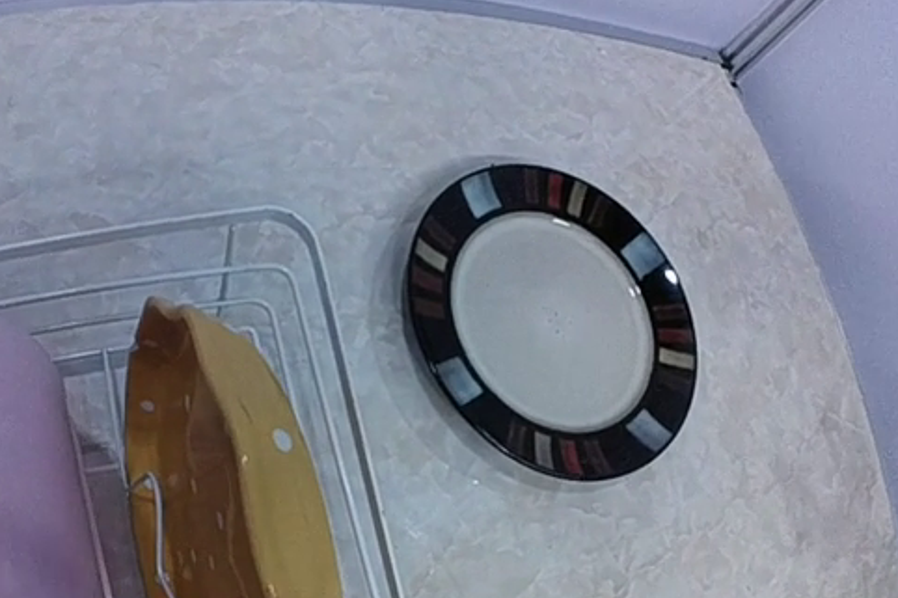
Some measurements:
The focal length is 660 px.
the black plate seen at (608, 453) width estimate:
22.0 cm.
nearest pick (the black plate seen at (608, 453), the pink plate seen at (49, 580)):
The pink plate.
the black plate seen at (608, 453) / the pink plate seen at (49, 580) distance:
33.8 cm.
